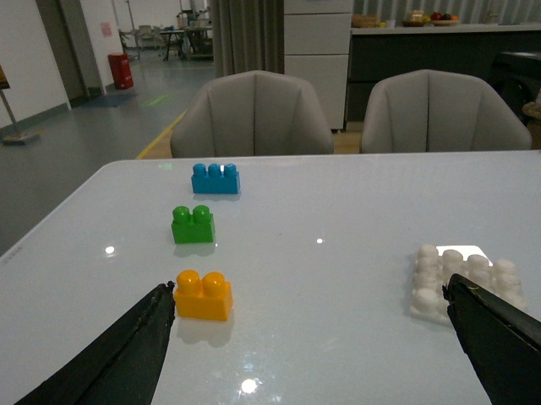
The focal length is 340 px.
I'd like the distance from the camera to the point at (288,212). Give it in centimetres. Close to 64.9 centimetres.
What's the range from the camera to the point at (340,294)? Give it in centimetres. Roughly 45.3 centimetres from the viewpoint.
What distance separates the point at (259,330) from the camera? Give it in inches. 16.0 inches.
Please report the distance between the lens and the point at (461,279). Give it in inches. About 3.8 inches from the camera.
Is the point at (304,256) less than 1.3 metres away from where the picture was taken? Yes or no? yes
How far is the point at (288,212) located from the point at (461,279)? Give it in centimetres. roughly 55.4 centimetres
